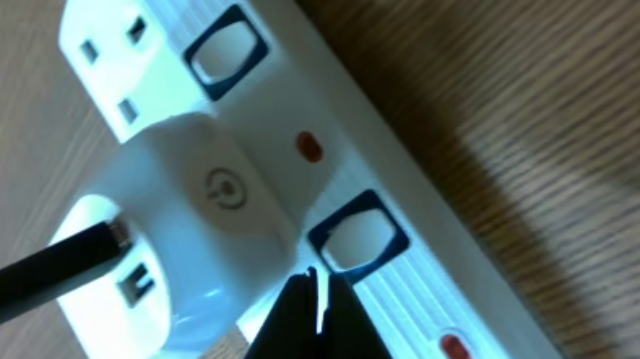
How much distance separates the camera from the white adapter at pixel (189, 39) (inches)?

It's roughly 5.2 inches from the lens.

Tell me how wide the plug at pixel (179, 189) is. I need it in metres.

Close to 0.042 metres.

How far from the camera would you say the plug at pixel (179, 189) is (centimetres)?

That's 10.1 centimetres.

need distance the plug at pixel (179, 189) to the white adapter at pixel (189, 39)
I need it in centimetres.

Roughly 4.5 centimetres in a straight line.

